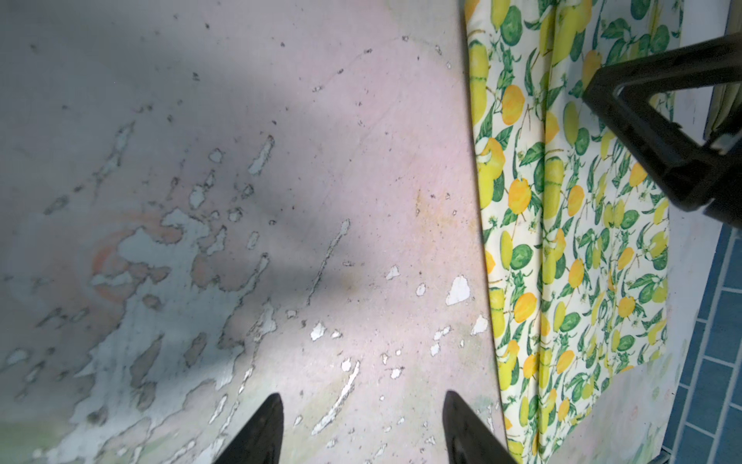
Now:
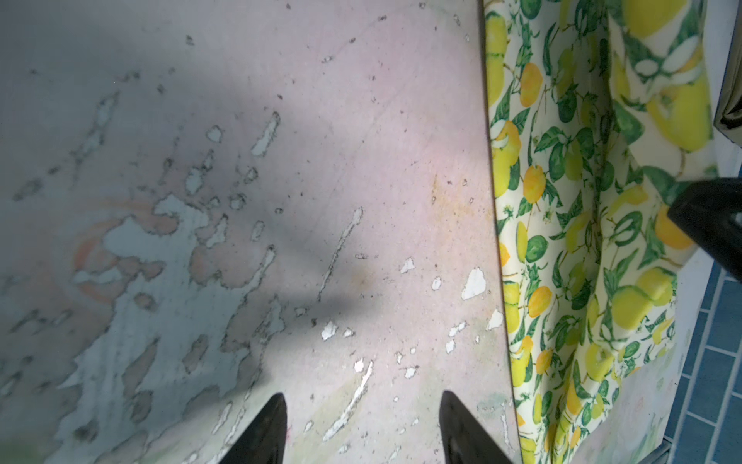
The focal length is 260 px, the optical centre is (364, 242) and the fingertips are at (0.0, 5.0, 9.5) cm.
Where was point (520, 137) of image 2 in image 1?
[504, 153]
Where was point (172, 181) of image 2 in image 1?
[178, 197]
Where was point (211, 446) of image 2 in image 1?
[207, 434]
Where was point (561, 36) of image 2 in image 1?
[542, 60]
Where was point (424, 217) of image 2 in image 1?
[409, 228]
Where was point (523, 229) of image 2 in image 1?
[507, 238]
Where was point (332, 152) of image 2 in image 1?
[322, 170]
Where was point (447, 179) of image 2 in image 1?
[431, 193]
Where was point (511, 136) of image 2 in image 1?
[495, 151]
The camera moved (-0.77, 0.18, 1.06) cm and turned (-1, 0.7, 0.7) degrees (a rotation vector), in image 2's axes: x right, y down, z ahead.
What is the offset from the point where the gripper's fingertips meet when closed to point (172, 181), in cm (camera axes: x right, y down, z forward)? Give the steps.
Match in image 1: (178, 197)
Lens distortion: small
With the camera's turn undone = (178, 197) rotated by (1, -0.7, -0.7) degrees = (172, 194)
Parallax in y = 194 - 181 = 13 px
Pixels from centre = 194 - 242 = -48 px
Depth = (focal length × move down - pixels from centre × move ahead) / parallax = (260 × 0.18 - (-48) × 1.06) / 13 = (46.8 - (-50.88)) / 13 = 97.68 / 13 = 7.5 cm
Right of the camera = (x - centre x) × depth / focal length = (172 - 364) × 7.5 / 260 = -5.5 cm
Down from the camera = (y - centre y) × depth / focal length = (181 - 242) × 7.5 / 260 = -1.8 cm
Offset = (right, down, depth) - fingertips = (-5.5, -1.8, 7.5) - (0.0, 5.0, 9.5) = (-5.5, -6.8, -2.0) cm
Is that point where the fingertips would close? no
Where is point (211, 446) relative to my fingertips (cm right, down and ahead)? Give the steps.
Match in image 1: (207, 434)
Lens distortion: small
With the camera's turn undone = (207, 434) rotated by (1, -0.7, -0.7) degrees = (207, 430)
Parallax in y = 430 - 446 = -16 px
Pixels from centre = 430 - 242 = 188 px
Depth = (focal length × move down - pixels from centre × move ahead) / parallax = (260 × 0.18 - 188 × 1.06) / (-16) = (46.8 - 199.28) / (-16) = -152.48 / (-16) = 9.5 cm
Right of the camera ≈ -5.6 cm
Down from the camera ≈ 7.0 cm
Offset = (right, down, depth) - fingertips = (-5.6, 7.0, 9.5) - (0.0, 5.0, 9.5) = (-5.6, 2.0, 0.0) cm
Is that point where the fingertips would close? no
